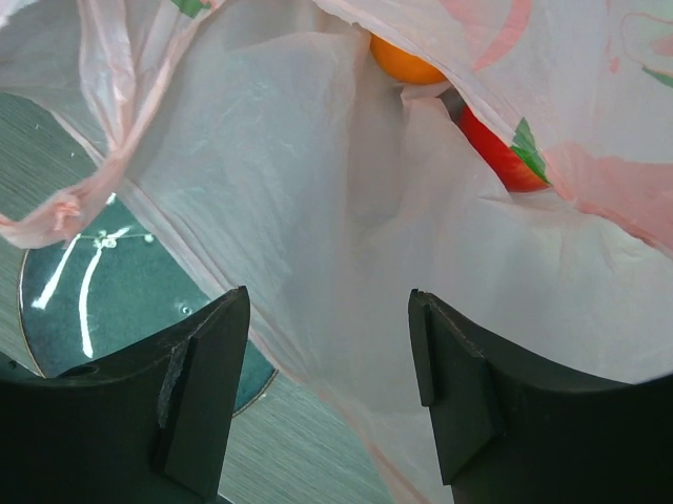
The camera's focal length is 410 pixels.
From where the picture was taken, point (519, 384) is about 6.5 cm away.
From where the picture was taken, point (554, 382) is about 6.8 cm away.
From where the picture was taken, point (512, 35) is about 15.6 cm away.
From where the picture was taken, point (146, 485) is about 7.6 cm away.
From where the picture was taken, point (309, 154) is about 18.6 cm away.
